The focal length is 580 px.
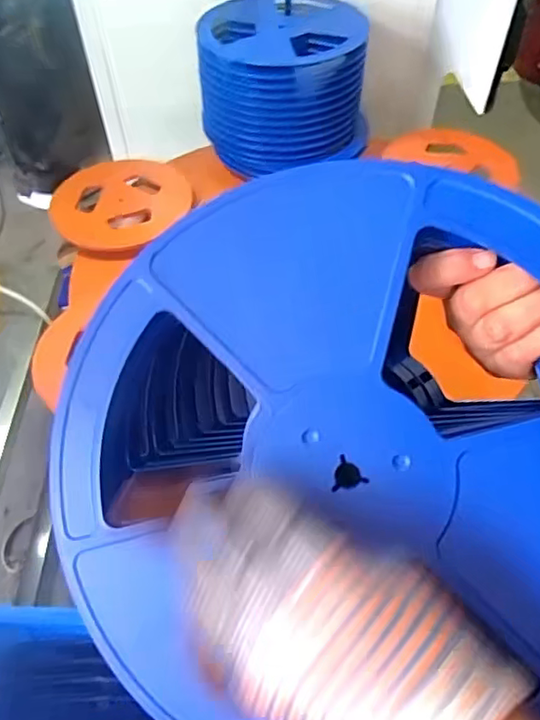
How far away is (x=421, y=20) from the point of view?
1341 mm

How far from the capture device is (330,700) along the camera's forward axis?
22.7 centimetres

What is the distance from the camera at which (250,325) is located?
31.8 cm

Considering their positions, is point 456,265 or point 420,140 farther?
point 420,140

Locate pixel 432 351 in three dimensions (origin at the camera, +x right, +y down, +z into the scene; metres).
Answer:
(0.195, -0.009, 0.692)

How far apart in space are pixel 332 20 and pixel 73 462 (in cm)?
108.1

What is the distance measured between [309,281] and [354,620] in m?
0.17

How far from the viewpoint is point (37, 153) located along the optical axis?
1.96 metres

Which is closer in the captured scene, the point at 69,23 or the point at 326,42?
the point at 326,42

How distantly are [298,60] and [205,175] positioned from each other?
302mm

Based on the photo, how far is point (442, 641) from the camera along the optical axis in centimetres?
23.0

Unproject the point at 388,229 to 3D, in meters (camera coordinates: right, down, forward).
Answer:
(0.063, -0.068, 0.306)

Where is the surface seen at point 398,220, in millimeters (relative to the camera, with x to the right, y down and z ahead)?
(68, -73, 304)

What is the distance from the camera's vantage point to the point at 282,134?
1.14 meters

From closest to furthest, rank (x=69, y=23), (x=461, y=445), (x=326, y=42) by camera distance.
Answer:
(x=461, y=445) → (x=326, y=42) → (x=69, y=23)

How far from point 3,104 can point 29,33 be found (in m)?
0.23

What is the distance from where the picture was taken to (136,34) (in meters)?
1.29

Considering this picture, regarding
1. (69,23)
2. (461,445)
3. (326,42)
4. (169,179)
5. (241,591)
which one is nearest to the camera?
(241,591)

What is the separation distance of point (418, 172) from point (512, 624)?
0.757 ft

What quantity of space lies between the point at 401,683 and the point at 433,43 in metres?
1.50

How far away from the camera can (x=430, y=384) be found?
0.40 metres

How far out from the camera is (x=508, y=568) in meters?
0.29

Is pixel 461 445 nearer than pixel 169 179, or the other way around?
pixel 461 445
